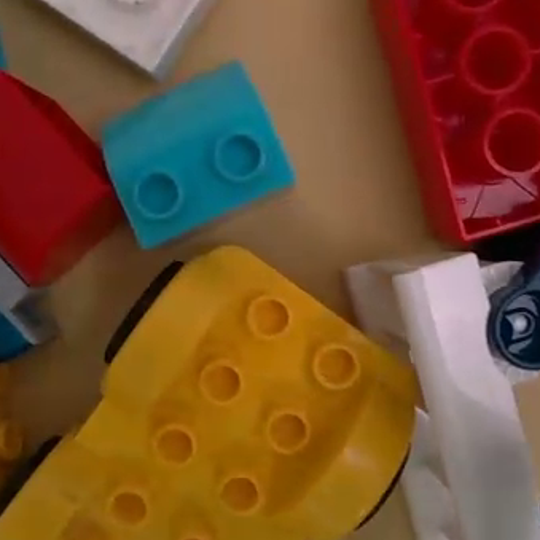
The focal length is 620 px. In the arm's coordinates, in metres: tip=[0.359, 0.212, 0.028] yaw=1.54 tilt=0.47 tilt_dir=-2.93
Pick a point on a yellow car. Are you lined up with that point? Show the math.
Yellow car: at (212, 437)
Spot straight below the gripper: (261, 438)
Gap right in the picture ≈ -0.010 m
Gap up in the picture ≈ 0.000 m
Picture right, in the arm's axes = (cos(yaw), sin(yaw)) = (cos(1.54), sin(1.54)) = (0.031, 1.000)
Picture up, in the arm's axes = (-sin(yaw), cos(yaw)) = (-1.000, 0.031)
Move = gap right × picture right + gap up × picture up = -0.010 × (0.031, 1.000) + 0.000 × (-1.000, 0.031) = (0.000, -0.010) m
Target = tip + move = (0.359, 0.212) + (0.000, -0.010) = (0.359, 0.202) m
Distance to move = √(0.000² + (-0.010)²) = 0.010 m
Lined up (within 0.02 m)? 0.010 < 0.02, so yes
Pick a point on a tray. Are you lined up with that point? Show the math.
Tray: at (330, 150)
Spot straight below the gripper: (261, 438)
Gap right in the picture ≈ 0.014 m
Gap up in the picture ≈ 0.061 m
Picture right, in the arm's axes = (cos(yaw), sin(yaw)) = (cos(1.54), sin(1.54)) = (0.031, 1.000)
Picture up, in the arm's axes = (-sin(yaw), cos(yaw)) = (-1.000, 0.031)
Move = gap right × picture right + gap up × picture up = 0.014 × (0.031, 1.000) + 0.061 × (-1.000, 0.031) = (-0.061, 0.016) m
Target = tip + move = (0.359, 0.212) + (-0.061, 0.016) = (0.298, 0.228) m
Distance to move = √((-0.061)² + 0.016²) = 0.063 m
Lined up (within 0.02 m)? 0.063 ≥ 0.02, so no
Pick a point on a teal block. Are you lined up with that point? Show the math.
Teal block: at (198, 155)
Spot straight below the gripper: (261, 438)
Gap right in the picture ≈ -0.011 m
Gap up in the picture ≈ 0.056 m
Picture right, in the arm's axes = (cos(yaw), sin(yaw)) = (cos(1.54), sin(1.54)) = (0.031, 1.000)
Picture up, in the arm's axes = (-sin(yaw), cos(yaw)) = (-1.000, 0.031)
Move = gap right × picture right + gap up × picture up = -0.011 × (0.031, 1.000) + 0.056 × (-1.000, 0.031) = (-0.056, -0.009) m
Target = tip + move = (0.359, 0.212) + (-0.056, -0.009) = (0.303, 0.203) m
Distance to move = √((-0.056)² + (-0.009)²) = 0.057 m
Lined up (within 0.02 m)? 0.057 ≥ 0.02, so no
